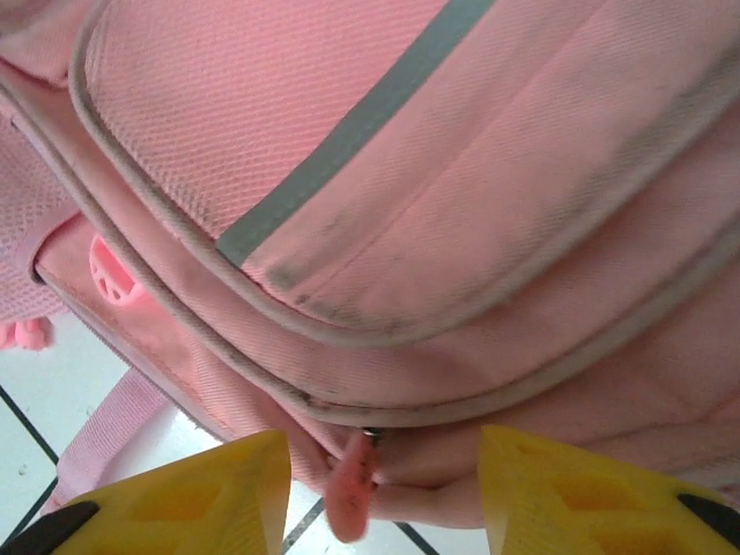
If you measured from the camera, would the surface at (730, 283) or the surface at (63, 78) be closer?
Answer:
The surface at (730, 283)
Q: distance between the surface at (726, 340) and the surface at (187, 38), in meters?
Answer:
0.159 meters
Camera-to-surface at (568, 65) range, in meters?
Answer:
0.103 meters
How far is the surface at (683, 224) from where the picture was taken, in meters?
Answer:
0.104 meters
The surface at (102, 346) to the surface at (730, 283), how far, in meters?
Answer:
0.240 meters
